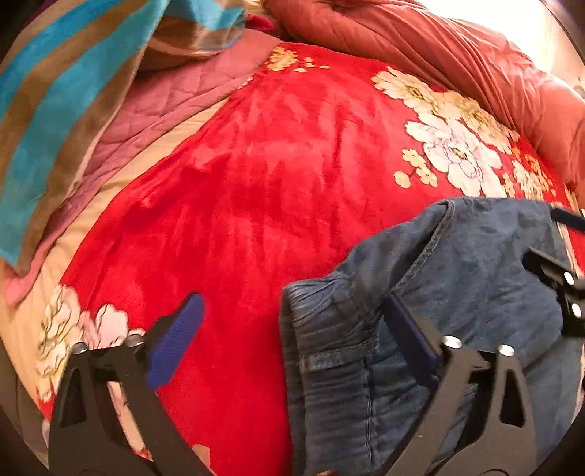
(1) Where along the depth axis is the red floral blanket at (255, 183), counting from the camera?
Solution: I'd say 17.0 centimetres.
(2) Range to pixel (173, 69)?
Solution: Close to 22.8 centimetres.
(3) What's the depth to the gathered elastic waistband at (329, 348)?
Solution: Looks like 10.1 centimetres.
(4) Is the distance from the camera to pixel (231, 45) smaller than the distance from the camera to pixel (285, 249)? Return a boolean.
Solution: false
